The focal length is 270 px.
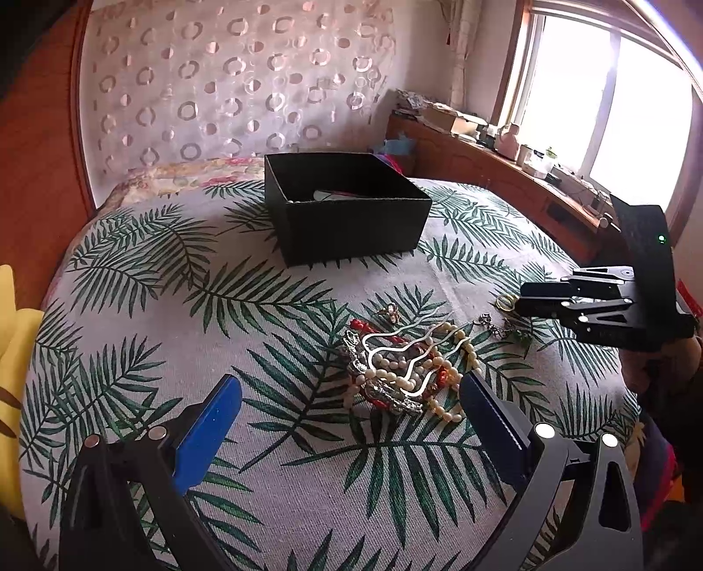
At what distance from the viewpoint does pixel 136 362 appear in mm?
130

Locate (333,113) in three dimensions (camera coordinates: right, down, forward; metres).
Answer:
(-0.138, -1.438, 1.741)

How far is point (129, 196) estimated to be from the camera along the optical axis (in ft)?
2.498

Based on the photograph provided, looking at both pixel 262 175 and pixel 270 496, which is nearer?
pixel 270 496

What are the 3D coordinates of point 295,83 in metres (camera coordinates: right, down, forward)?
(-0.403, -1.567, 1.468)

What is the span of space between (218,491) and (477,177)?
1.727m

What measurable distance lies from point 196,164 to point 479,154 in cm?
157.3

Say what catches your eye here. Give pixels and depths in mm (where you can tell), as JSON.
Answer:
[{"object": "wooden ledge", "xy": [505, 171], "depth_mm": 1183}, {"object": "black open box", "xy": [347, 207], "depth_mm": 192}, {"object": "small brooch", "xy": [391, 312], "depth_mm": 184}, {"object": "ring", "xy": [505, 302]}]

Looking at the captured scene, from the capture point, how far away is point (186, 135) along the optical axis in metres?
1.401

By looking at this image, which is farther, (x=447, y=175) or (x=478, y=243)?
(x=447, y=175)

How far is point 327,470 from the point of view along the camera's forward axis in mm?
115

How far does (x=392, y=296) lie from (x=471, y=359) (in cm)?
7.7

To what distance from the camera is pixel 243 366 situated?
148mm

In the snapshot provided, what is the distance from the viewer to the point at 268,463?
112mm

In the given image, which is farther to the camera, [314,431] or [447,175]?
[447,175]

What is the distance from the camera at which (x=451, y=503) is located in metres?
0.105

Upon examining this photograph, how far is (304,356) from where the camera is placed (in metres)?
0.160

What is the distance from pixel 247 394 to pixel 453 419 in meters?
0.119
